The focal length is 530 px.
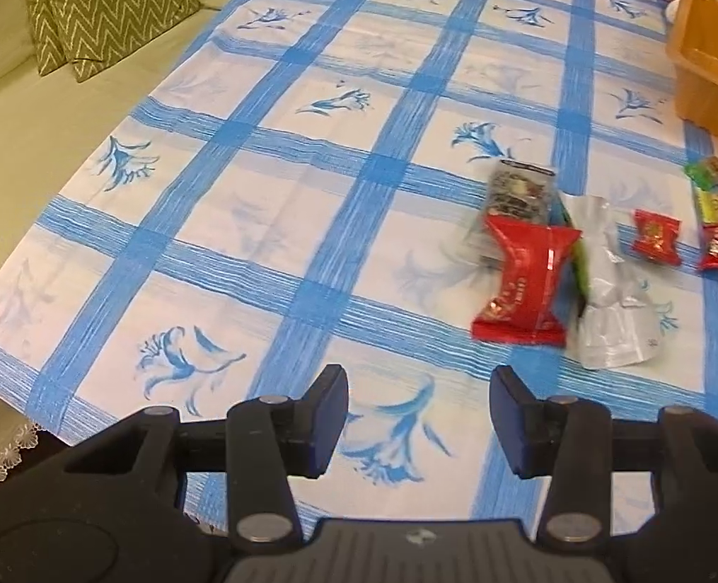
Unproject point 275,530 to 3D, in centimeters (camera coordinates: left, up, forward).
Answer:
(1.2, -3.1, 6.4)

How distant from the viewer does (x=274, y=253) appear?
306 millimetres

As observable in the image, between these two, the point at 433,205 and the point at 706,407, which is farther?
the point at 433,205

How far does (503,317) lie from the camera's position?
0.263m

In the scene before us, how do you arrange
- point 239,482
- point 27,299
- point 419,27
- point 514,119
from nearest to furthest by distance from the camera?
point 239,482
point 27,299
point 514,119
point 419,27

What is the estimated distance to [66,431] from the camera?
243 mm

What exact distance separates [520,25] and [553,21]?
0.047 m

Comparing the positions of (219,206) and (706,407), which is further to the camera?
(219,206)

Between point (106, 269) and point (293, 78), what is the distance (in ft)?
0.710

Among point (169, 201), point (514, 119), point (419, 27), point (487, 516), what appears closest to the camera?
point (487, 516)

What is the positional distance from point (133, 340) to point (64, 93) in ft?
3.254

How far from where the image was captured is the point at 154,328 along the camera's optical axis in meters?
0.278

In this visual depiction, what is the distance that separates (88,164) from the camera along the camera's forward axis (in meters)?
0.346

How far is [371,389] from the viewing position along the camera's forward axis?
0.258 metres

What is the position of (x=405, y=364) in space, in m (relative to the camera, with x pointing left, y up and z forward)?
(-0.023, -0.037, 0.266)

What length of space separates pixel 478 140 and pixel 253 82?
18.9cm

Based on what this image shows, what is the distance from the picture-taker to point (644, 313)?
0.256 metres

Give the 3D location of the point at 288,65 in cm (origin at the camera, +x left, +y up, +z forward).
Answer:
(6.3, 18.9, 41.6)

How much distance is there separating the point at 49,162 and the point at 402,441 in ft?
3.047

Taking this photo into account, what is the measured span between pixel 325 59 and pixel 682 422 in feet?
1.360

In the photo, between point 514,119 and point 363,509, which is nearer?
point 363,509

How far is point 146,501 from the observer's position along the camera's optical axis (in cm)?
6.7

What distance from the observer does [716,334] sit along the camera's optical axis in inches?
10.52
